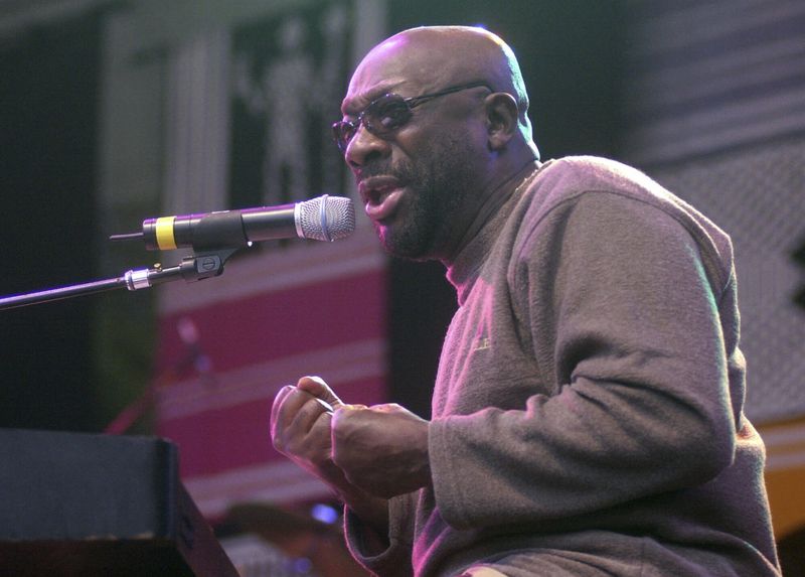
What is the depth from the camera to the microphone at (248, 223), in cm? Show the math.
Opposite edges: (110, 236), (356, 219)
True size parallel to the image plane ≈ 24.4 cm
Size in the image = sqrt((356 - 110)^2 + (236 - 219)^2) = 247 px
Focal length ≈ 4800 px
Distance from the camera = focal length * true size / size in the image = 4800 * 24.4 / 247 = 474.2 cm
